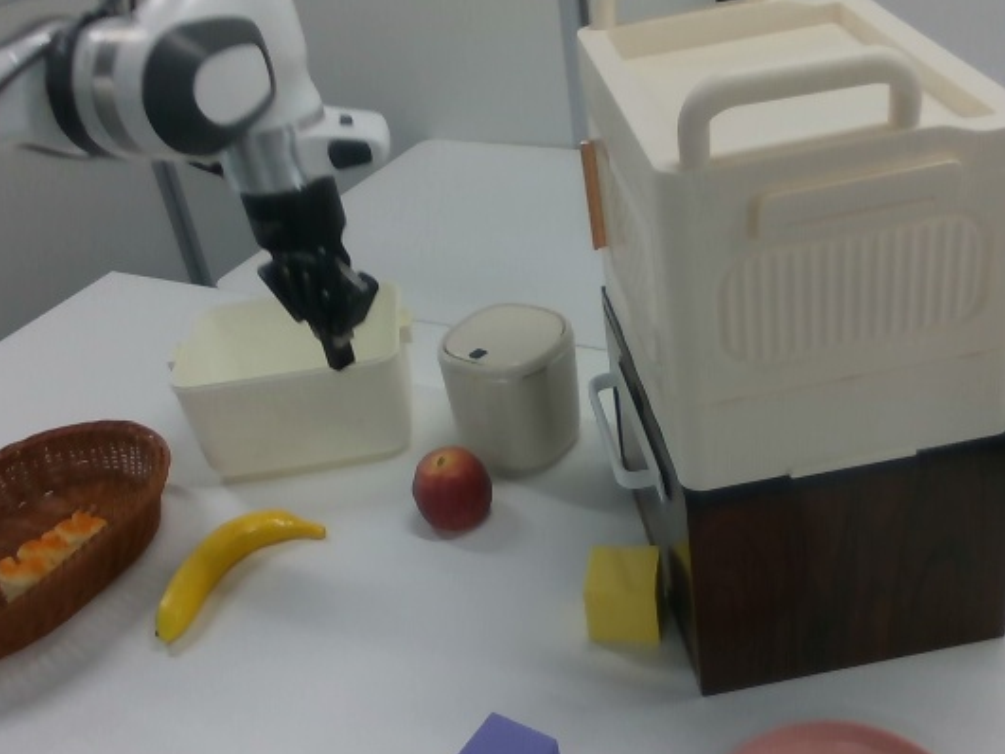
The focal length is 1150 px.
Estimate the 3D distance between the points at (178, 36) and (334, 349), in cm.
31.2
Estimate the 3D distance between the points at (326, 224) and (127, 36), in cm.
21.0
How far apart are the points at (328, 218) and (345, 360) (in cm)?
13.7
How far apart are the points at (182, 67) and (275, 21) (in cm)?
10.2
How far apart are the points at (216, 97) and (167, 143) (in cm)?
4.4
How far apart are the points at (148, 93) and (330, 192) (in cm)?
18.9
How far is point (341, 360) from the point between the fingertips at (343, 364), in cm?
1.6
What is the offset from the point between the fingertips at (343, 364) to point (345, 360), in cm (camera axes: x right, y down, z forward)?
0.5, -0.3, -1.8
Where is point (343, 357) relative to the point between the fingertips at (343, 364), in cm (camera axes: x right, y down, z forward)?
0.4, -0.6, -2.0
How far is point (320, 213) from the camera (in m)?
0.900
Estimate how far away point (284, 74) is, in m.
0.836
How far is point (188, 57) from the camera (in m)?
0.742
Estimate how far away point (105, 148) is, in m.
0.791
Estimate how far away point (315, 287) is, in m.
0.937
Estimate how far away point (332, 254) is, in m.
0.917
